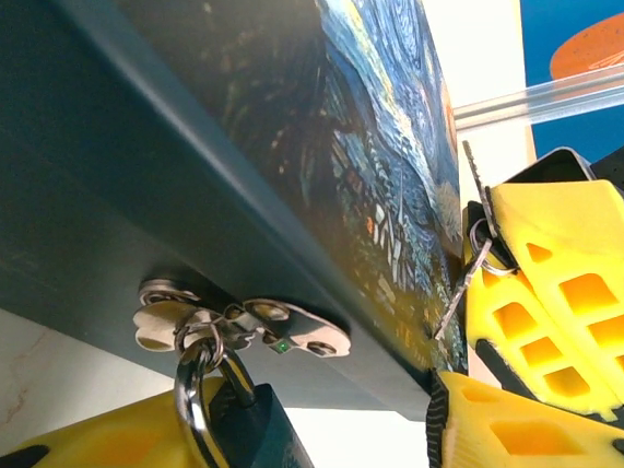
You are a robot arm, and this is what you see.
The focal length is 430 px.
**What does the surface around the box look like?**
It looks pale and whitish, and is very brightly lit in places.

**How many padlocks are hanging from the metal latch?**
Just one

**Measure how far the padlock at (256, 441) and the hasp at (286, 328) are from each other. A rough figure will do.**
Straight line: 22 millimetres.

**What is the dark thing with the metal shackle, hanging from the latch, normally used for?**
Locking something shut

